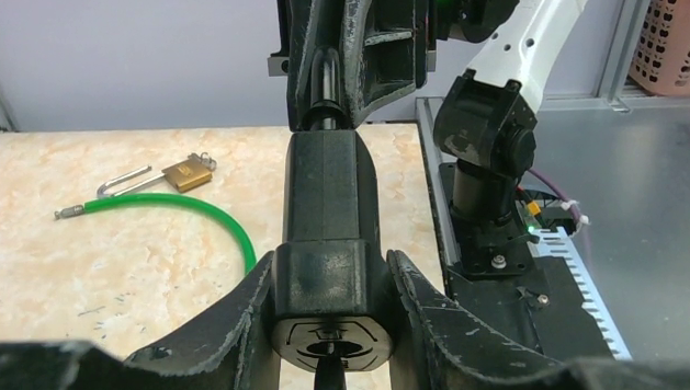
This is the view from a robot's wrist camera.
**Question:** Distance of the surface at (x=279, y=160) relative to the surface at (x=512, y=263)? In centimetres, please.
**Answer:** approx. 33.5 cm

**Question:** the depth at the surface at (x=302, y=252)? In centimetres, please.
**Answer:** approx. 10.3 cm

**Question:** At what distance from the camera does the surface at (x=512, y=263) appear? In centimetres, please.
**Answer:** approx. 45.1 cm

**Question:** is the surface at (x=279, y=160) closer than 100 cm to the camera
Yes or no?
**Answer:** yes

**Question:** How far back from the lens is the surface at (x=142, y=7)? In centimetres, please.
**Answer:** approx. 70.1 cm

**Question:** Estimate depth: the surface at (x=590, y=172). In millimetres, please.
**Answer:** approx. 585 mm

